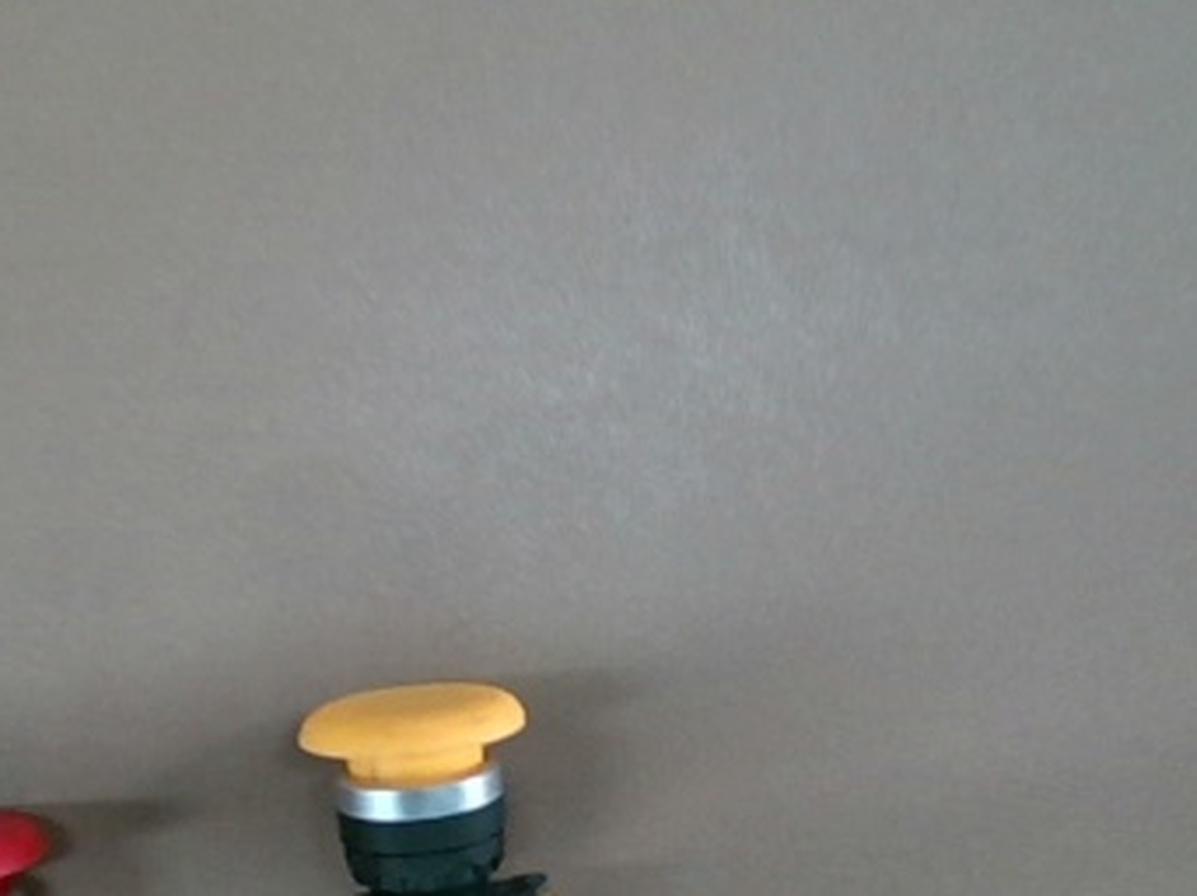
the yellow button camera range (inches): 9
